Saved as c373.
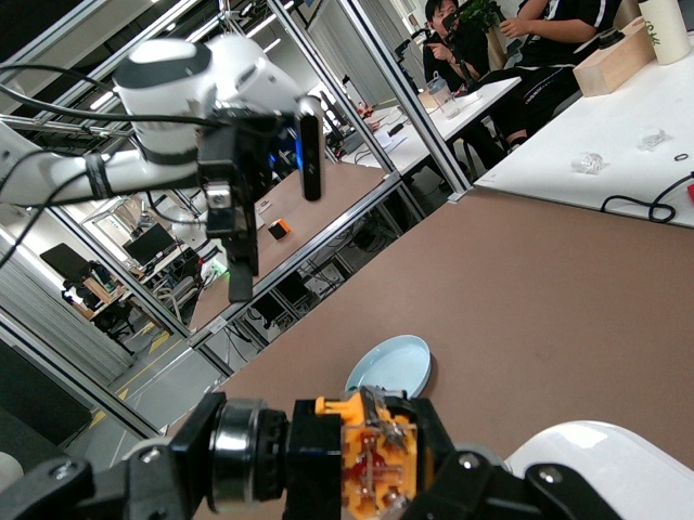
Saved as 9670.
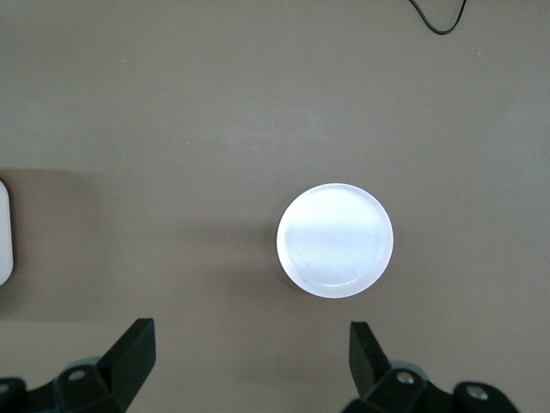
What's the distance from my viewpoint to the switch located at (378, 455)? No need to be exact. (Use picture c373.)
approx. 0.13 m
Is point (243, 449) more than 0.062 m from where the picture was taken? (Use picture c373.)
yes
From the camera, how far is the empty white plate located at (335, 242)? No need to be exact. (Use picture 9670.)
approx. 0.54 m
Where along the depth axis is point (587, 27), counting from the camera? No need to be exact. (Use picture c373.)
approx. 1.95 m
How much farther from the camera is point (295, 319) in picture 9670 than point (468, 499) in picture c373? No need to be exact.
0.47 m
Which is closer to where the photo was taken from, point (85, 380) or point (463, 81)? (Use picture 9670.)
point (85, 380)
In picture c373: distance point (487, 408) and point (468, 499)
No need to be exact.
approx. 0.57 m
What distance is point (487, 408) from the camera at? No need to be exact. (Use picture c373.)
approx. 0.61 m
